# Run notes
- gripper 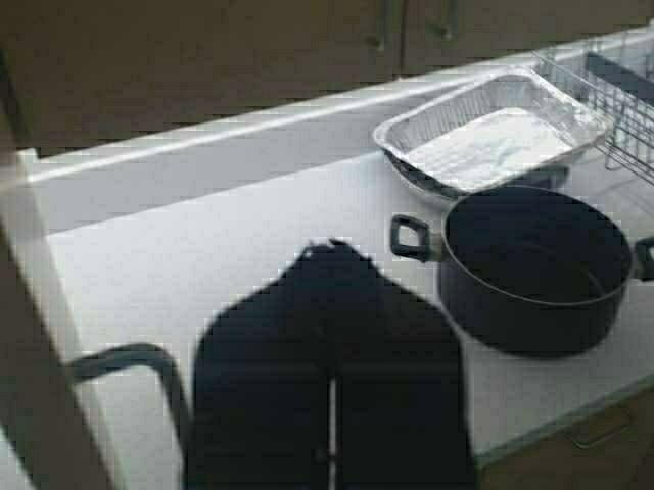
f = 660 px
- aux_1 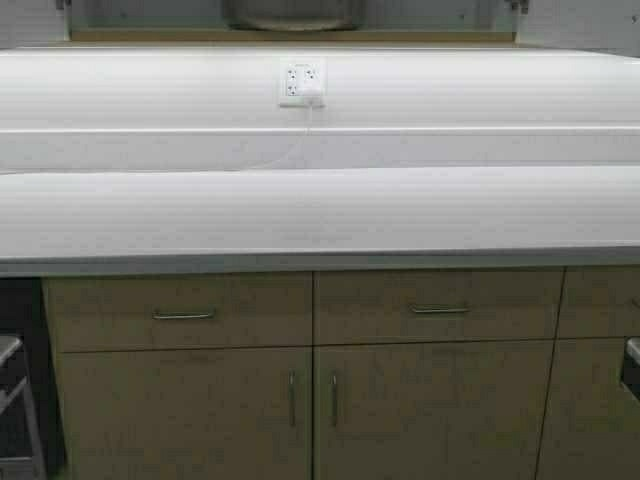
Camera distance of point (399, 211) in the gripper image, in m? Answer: 0.94
